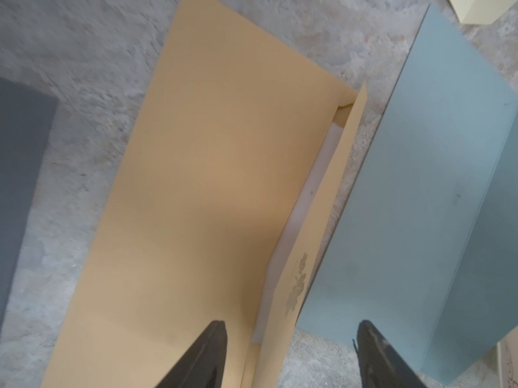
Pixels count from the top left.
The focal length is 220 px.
Before grasping the letter paper located at column 307, row 208, what lateral and vertical alignment move is needed in centimetres?

right 1.0 cm / up 2.7 cm

The letter paper located at column 307, row 208: how far in front of the fingers, along the direction the hand points in centimetres?

5.5 cm

